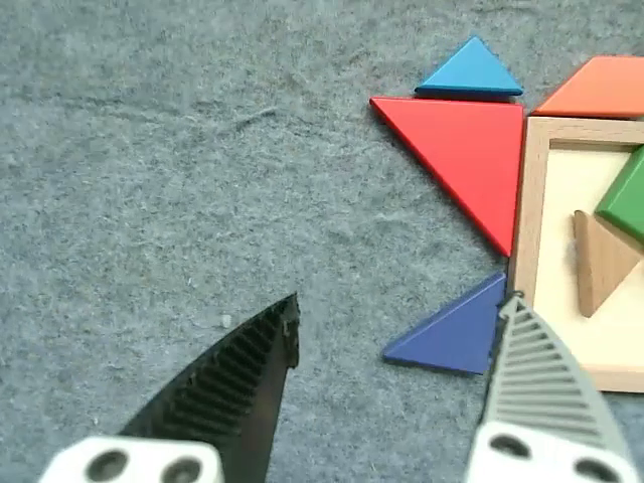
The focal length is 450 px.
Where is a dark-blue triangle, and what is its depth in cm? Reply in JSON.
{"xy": [453, 333], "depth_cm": 20.8}
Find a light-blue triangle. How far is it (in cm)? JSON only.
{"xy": [472, 75], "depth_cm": 20.3}
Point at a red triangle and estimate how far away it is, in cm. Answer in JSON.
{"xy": [463, 162], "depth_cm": 20.5}
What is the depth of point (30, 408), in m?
0.223
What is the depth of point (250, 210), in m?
0.217
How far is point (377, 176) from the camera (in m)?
0.215
